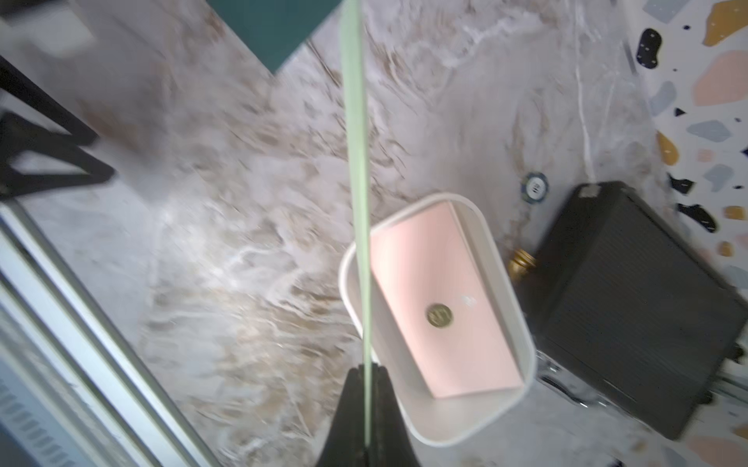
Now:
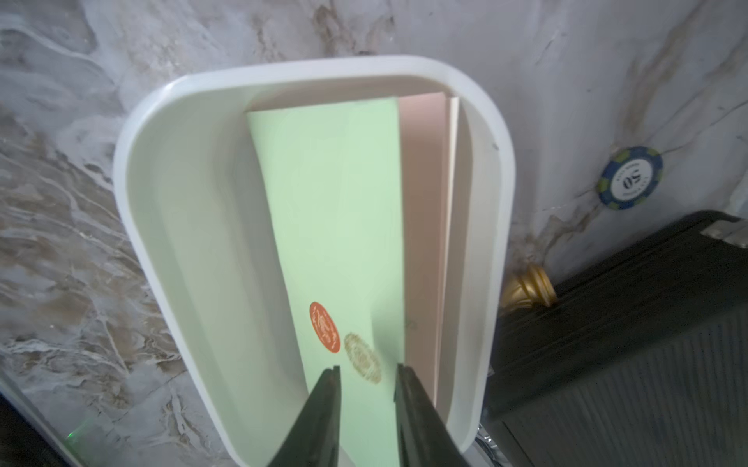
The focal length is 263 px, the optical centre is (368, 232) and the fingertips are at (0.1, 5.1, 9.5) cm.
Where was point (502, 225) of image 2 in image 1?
[488, 236]
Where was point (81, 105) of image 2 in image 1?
[277, 273]
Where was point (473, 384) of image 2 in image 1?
[517, 319]
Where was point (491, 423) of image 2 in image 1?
[539, 341]
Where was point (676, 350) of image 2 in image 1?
[597, 253]
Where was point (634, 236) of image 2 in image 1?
[555, 211]
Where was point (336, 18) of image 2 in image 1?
[379, 186]
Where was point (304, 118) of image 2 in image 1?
[397, 231]
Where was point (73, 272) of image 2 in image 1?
[275, 373]
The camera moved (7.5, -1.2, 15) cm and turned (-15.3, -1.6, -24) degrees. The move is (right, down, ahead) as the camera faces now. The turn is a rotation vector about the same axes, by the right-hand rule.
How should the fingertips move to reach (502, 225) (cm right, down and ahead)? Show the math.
Match in image 1: (488, 236)
Lens distortion: small
With the camera's turn undone = (488, 236) rotated by (15.3, 1.6, 24) degrees = (500, 218)
Shift in y = 218 - 225 = -7 px, too small to triangulate
Estimated depth ≈ 11.4 cm
Right of the camera = (x - centre x) · depth / focal length = (502 - 368) · 11.4 / 263 = 5.8 cm
Down from the camera = (y - centre y) · depth / focal length = (225 - 232) · 11.4 / 263 = -0.3 cm
Offset = (right, down, depth) - fingertips = (5.8, -0.3, 11.4) - (0.1, 5.1, 9.5) = (5.7, -5.4, 1.9) cm
Between the fingers? no
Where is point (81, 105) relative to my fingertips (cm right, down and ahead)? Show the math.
Match in image 1: (277, 273)
Lens distortion: small
With the camera's turn undone = (277, 273) rotated by (15.3, 1.6, 24) degrees = (290, 165)
Shift in x = 290 - 81 = 209 px
Pixels from centre = 290 - 368 = -78 px
Depth = (focal length · move right - pixels from centre · move ahead) / shift = (263 · 7.5 - (-78) · 15) / 209 = (1972.5 - (-1170)) / 209 = 3142.5 / 209 = 15.0 cm
Right of the camera ≈ -16.4 cm
Down from the camera ≈ -6.8 cm
Offset = (right, down, depth) - fingertips = (-16.4, -6.8, 15.0) - (0.1, 5.1, 9.5) = (-16.5, -11.9, 5.5) cm
Between the fingers? no
